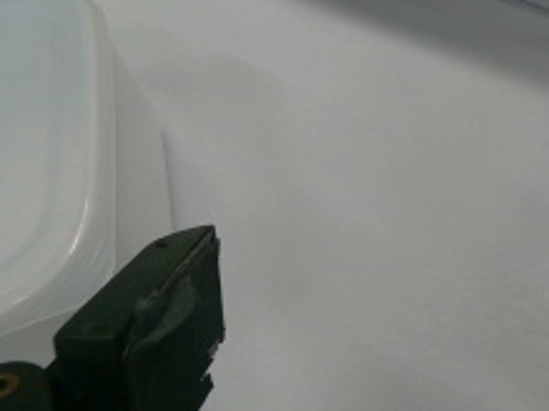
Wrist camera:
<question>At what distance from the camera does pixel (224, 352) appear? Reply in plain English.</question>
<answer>The range from the camera to pixel (224, 352) is 18.8 cm.</answer>
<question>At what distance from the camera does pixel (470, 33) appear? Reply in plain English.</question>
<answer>The range from the camera to pixel (470, 33) is 22.8 cm.</answer>
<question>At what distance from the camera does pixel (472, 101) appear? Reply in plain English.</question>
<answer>The range from the camera to pixel (472, 101) is 21.1 cm.</answer>
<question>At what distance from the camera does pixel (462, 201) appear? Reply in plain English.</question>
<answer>The range from the camera to pixel (462, 201) is 19.1 cm.</answer>
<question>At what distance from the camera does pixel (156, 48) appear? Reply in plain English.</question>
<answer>The range from the camera to pixel (156, 48) is 26.9 cm.</answer>
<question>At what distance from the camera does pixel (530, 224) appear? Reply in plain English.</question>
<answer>The range from the camera to pixel (530, 224) is 18.0 cm.</answer>
